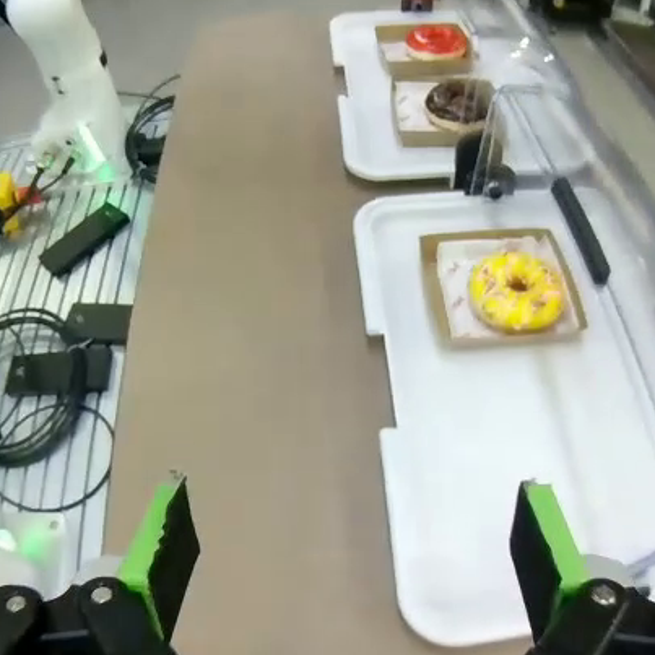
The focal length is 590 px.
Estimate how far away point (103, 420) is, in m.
0.694
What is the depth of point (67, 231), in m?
0.902
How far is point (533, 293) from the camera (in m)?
0.537
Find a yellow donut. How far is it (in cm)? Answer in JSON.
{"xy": [516, 296], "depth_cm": 53.5}
